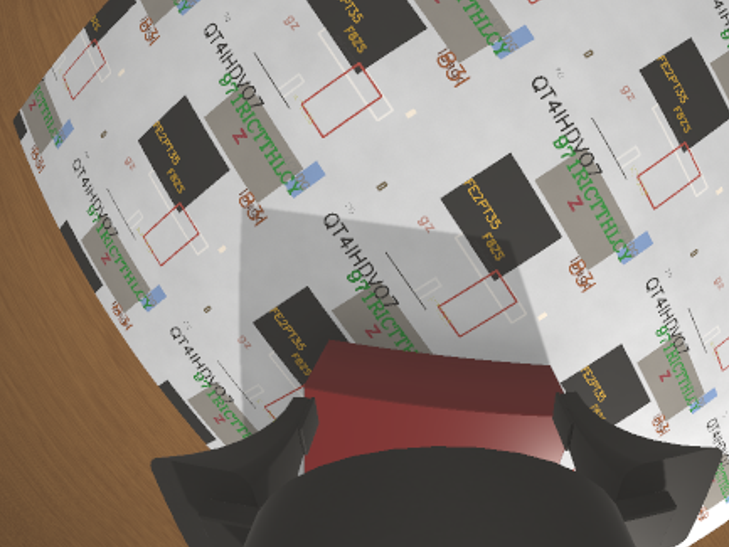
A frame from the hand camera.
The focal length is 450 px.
Operator: Judge whether the box at x=428, y=403 lies more than 0.34 metres away from the camera. True or false?
Robot: false
Operator: Can you see whether pixel x=44, y=482 or pixel x=519, y=76 is farther from the camera? Reply in plain English.
Robot: Looks like pixel x=44, y=482.
Operator: Pixel x=282, y=180 vs pixel x=468, y=500, which is nearer the lens? Reply in plain English.
Robot: Pixel x=468, y=500 is nearer the lens.
